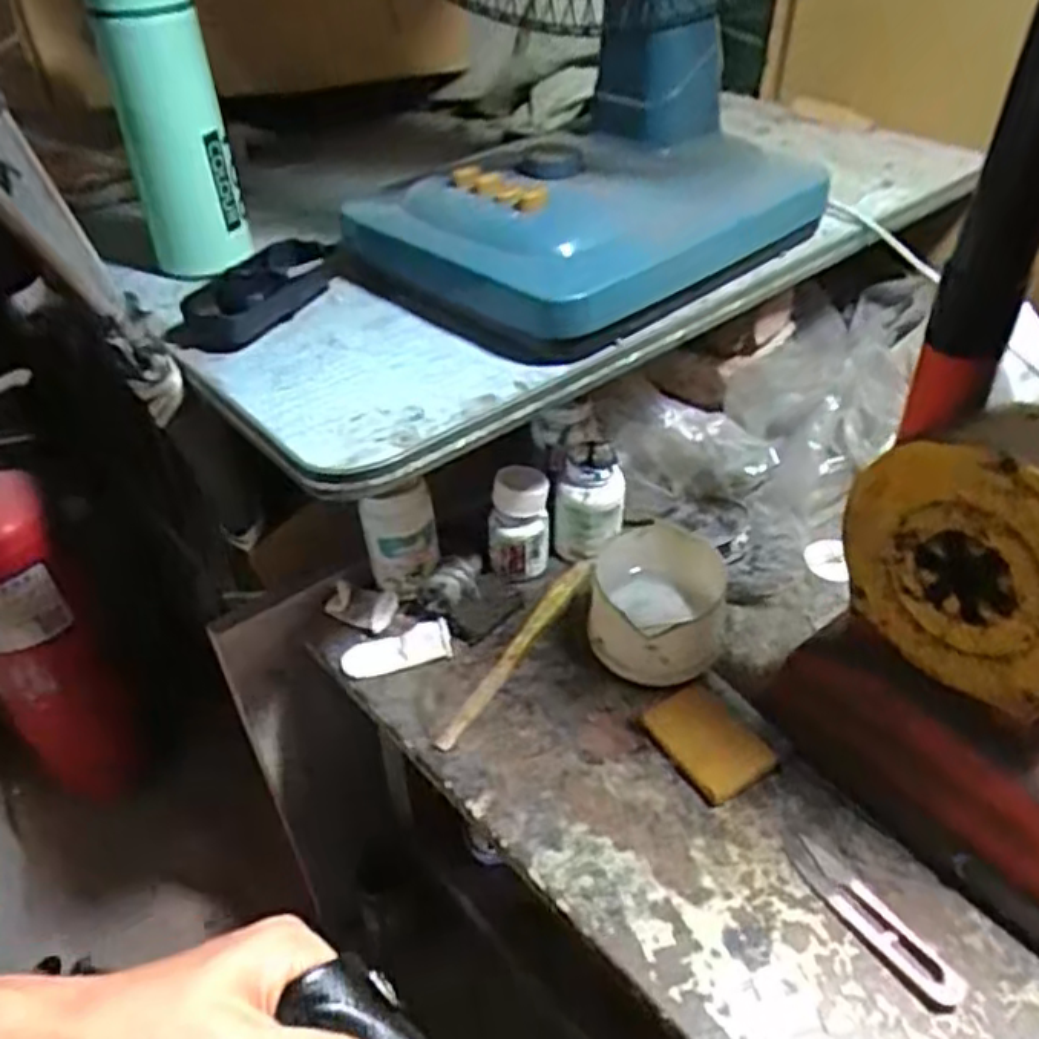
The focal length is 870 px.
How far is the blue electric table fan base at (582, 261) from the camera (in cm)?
60.6
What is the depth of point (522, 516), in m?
0.614
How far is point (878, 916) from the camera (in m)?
0.447
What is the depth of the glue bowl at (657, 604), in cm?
57.9
